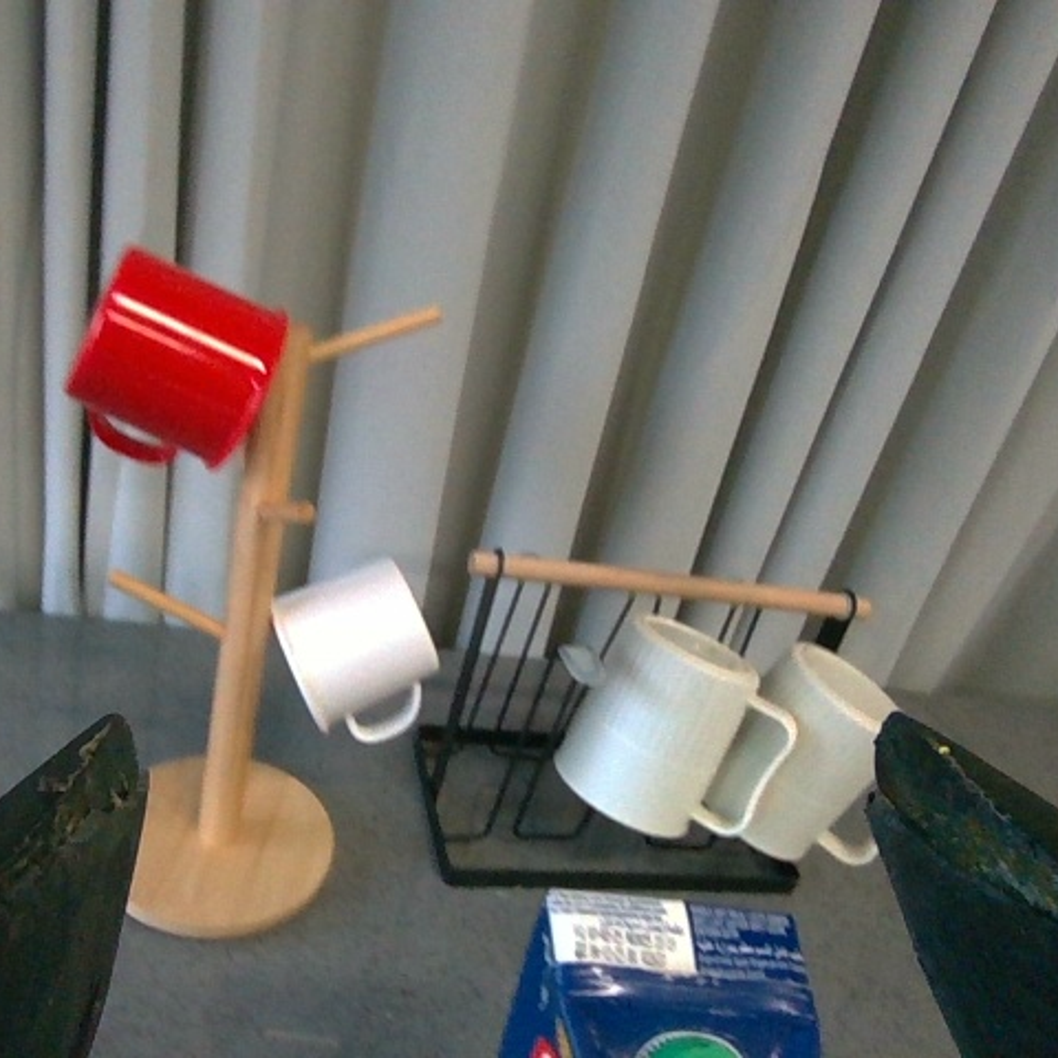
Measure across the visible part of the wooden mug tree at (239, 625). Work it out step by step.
Real size ≈ 29.2 cm
Edge pixels: (178, 932), (299, 325)
Size in the image = √((299 − 178)² + (932 − 325)²) = 619 px
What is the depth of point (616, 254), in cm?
57.7
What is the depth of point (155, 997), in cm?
39.7
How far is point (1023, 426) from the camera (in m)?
0.698
